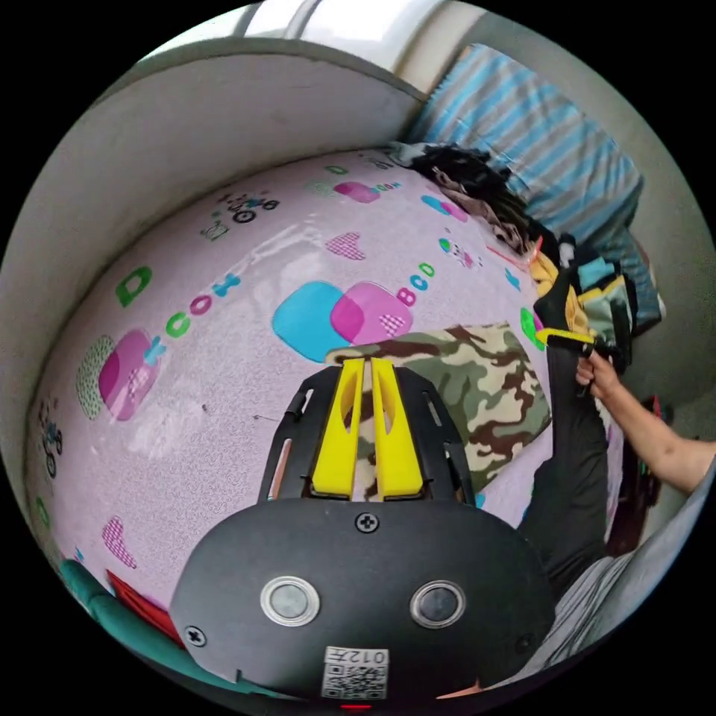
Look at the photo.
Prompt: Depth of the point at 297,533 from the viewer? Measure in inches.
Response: 1.7 inches

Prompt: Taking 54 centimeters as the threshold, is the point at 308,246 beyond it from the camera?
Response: no

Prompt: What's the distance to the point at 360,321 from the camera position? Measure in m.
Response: 0.362 meters

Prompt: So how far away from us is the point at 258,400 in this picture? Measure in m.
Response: 0.273 meters

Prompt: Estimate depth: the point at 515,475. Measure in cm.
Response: 33.4 centimeters

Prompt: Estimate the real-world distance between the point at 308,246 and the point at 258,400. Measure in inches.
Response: 12.8 inches

